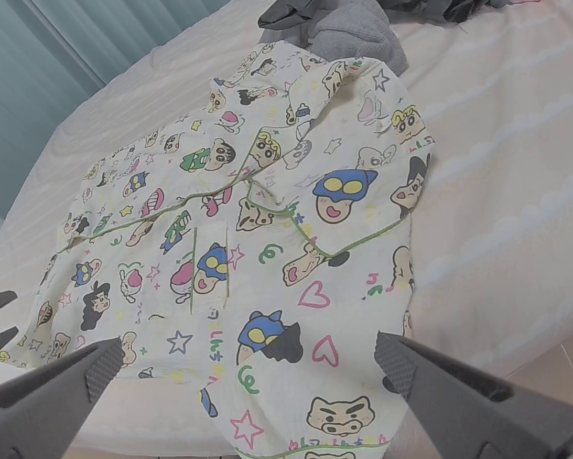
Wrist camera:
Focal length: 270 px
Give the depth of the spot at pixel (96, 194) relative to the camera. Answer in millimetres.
~443 millimetres.
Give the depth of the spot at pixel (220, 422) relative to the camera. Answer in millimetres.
~183 millimetres.
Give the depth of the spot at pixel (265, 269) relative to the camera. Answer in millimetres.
~237 millimetres.
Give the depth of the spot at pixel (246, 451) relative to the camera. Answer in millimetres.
~174 millimetres.
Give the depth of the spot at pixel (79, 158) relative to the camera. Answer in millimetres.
~611 millimetres.
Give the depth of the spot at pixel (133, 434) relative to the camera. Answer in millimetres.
~204 millimetres.
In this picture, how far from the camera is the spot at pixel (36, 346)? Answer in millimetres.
~272 millimetres.
